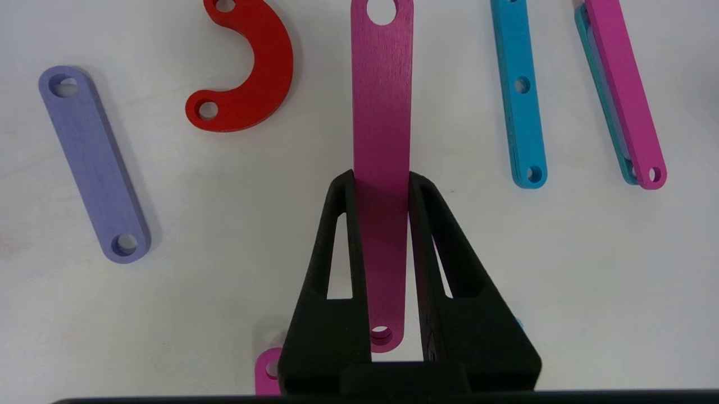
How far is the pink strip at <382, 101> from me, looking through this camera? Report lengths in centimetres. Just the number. 11.2
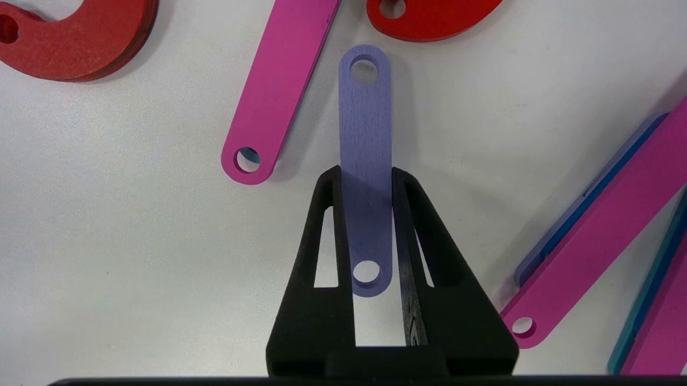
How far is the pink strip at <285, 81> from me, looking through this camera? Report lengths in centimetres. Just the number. 12.2
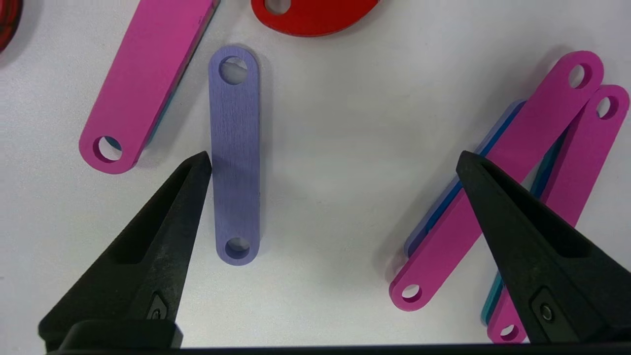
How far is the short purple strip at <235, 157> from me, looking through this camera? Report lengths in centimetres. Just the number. 12.6
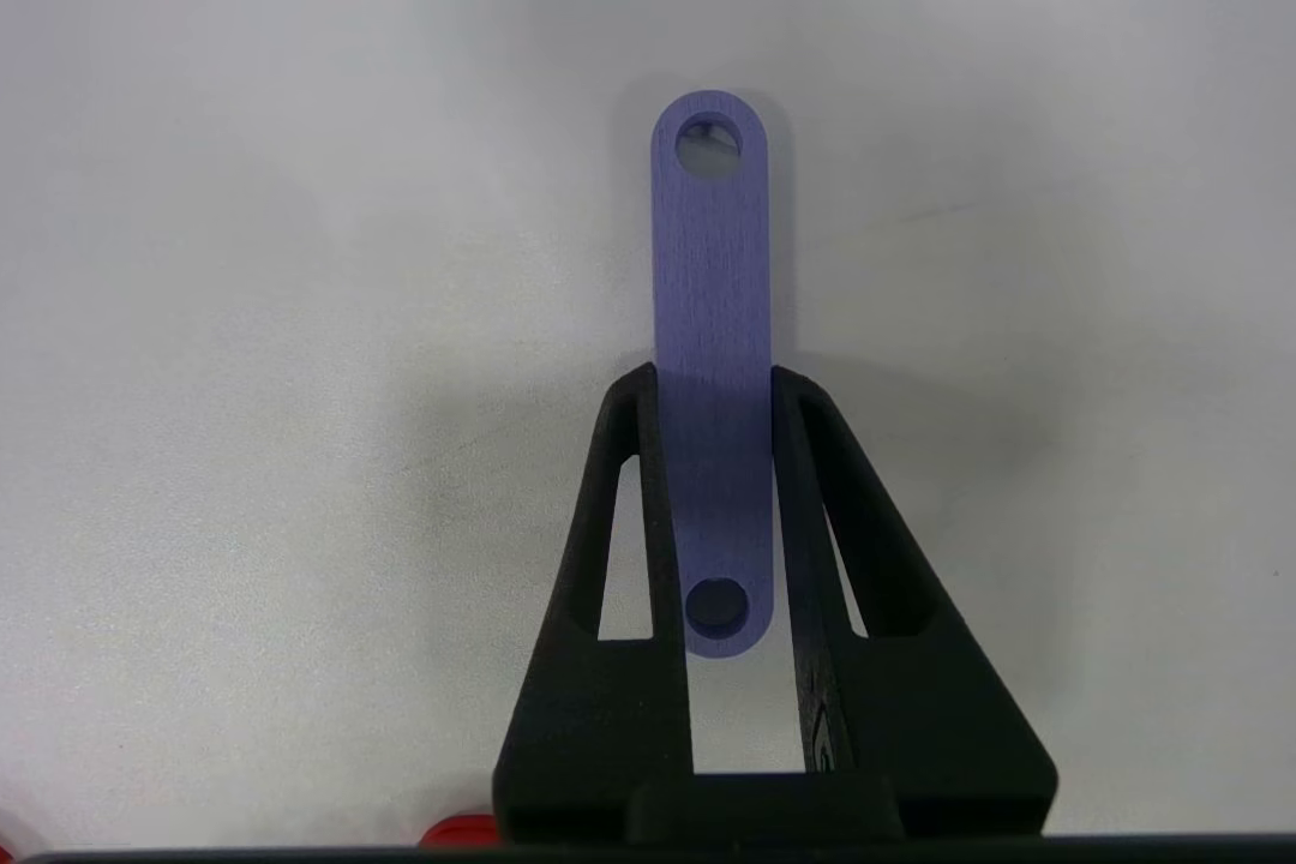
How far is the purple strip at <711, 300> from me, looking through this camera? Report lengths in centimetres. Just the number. 11.4
